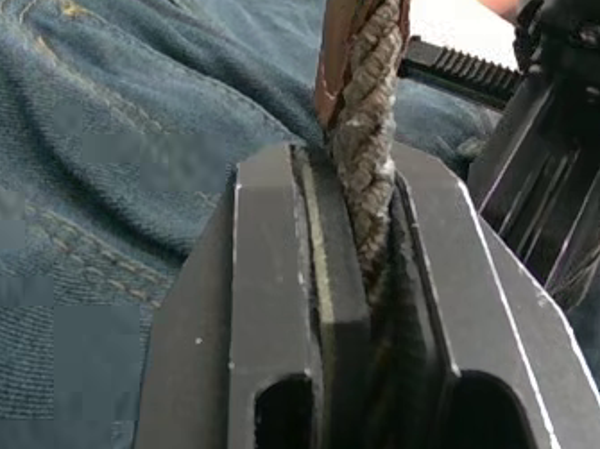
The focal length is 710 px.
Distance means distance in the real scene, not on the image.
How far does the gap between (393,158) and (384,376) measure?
2.4 centimetres

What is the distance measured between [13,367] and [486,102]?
0.14 meters

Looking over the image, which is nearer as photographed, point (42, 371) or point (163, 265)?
point (42, 371)

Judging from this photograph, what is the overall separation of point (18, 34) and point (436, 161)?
134mm

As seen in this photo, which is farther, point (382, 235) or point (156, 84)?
point (156, 84)

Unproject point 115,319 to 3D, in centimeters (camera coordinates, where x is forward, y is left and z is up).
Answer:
(13.6, 3.5, -1.8)

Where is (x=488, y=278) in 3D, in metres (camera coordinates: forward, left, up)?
(0.064, -0.017, -0.005)

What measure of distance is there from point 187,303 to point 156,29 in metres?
0.18

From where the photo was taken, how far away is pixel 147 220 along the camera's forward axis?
15.7cm

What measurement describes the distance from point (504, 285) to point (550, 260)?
0.10m

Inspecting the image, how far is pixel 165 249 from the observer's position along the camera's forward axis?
0.515 feet

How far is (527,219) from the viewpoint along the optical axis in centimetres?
16.8

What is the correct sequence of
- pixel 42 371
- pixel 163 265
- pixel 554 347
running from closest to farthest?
pixel 554 347, pixel 42 371, pixel 163 265

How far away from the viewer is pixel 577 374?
0.06 m

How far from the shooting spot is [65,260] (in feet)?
0.46

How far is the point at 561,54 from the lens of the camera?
17.1 centimetres

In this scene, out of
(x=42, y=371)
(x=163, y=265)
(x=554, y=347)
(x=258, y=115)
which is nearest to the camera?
(x=554, y=347)

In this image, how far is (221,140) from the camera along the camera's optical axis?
0.18 metres

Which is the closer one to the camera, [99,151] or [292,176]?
[292,176]

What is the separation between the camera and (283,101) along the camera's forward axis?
224 millimetres

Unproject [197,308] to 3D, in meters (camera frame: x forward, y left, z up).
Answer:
(0.063, 0.009, -0.007)

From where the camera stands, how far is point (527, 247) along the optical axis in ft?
0.54
